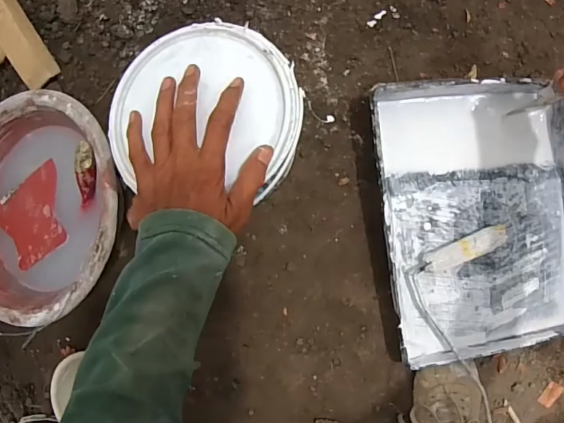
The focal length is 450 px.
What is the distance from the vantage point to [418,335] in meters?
0.55

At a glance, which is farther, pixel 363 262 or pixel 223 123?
pixel 363 262

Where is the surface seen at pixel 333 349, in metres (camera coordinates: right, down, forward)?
(0.065, 0.183, 0.580)

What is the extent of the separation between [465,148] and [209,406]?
505 mm

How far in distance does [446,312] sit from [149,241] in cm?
38.2

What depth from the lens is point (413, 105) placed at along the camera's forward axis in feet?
1.84

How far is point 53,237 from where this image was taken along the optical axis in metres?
0.51

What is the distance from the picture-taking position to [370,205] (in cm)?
58.3

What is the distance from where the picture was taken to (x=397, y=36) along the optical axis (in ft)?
1.92

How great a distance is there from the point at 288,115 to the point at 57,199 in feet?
1.05

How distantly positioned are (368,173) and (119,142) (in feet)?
1.07

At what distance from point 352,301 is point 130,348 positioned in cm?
34.6

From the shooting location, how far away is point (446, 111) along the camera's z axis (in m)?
0.56

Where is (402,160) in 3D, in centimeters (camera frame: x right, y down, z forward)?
(15.4, -6.8, 56.9)

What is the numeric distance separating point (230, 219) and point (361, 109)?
30.1 centimetres

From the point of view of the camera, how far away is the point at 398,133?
0.57 meters

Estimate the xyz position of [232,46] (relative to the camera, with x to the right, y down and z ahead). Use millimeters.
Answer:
(-53, -154, 405)

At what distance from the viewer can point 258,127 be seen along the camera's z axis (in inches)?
15.96

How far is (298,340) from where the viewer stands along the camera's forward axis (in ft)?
1.92
